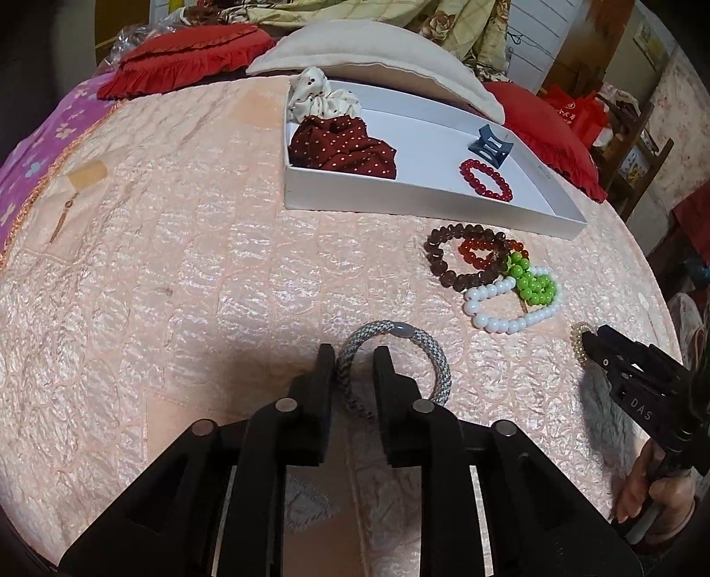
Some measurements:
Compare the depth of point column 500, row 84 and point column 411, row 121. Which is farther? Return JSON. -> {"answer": "point column 500, row 84"}
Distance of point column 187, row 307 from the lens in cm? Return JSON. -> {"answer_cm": 12.3}
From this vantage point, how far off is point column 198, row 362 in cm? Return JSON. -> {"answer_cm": 11.1}
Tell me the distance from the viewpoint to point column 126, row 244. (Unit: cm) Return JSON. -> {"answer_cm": 13.0}
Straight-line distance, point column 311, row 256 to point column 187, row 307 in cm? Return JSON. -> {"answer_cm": 7.5}
